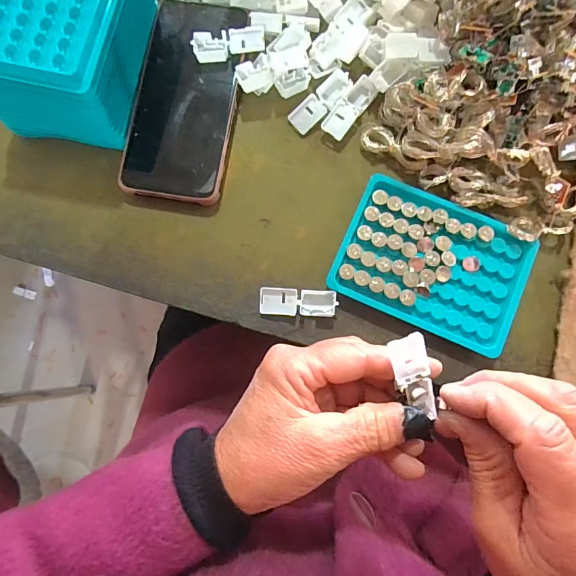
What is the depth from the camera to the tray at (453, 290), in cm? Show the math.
Opposite edges: (347, 228), (520, 301)
Real size across the line of sight ~ 13.7 cm
Size in pixels = sqrt((520 - 347)**2 + (301 - 228)**2) = 188 px
Focal length ~ 400 px
Depth = focal length * real size / size in pixels = 400 * 13.7 / 188 = 29.1 cm
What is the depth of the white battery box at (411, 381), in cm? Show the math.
Opposite edges: (411, 333), (432, 421)
Real size across the line of sight ~ 5.0 cm
Size in pixels = sqrt((432 - 411)**2 + (421 - 333)**2) = 90 px
Depth = focal length * real size / size in pixels = 400 * 5.0 / 90 = 22.2 cm
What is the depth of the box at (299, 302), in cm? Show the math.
Opposite edges: (259, 300), (337, 305)
Real size across the line of sight ~ 5.8 cm
Size in pixels = sqrt((337 - 259)**2 + (305 - 300)**2) = 78 px
Depth = focal length * real size / size in pixels = 400 * 5.8 / 78 = 29.7 cm
